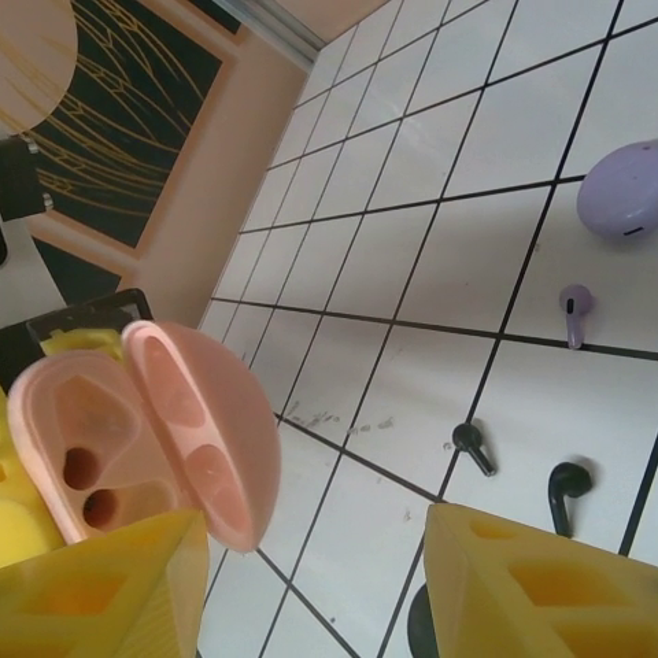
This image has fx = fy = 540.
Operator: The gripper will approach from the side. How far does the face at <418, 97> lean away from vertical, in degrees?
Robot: about 90°
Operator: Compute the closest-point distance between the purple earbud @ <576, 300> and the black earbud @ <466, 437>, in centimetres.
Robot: about 6 centimetres
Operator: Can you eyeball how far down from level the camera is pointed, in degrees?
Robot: about 31°
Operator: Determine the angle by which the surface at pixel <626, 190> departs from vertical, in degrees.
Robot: about 84°
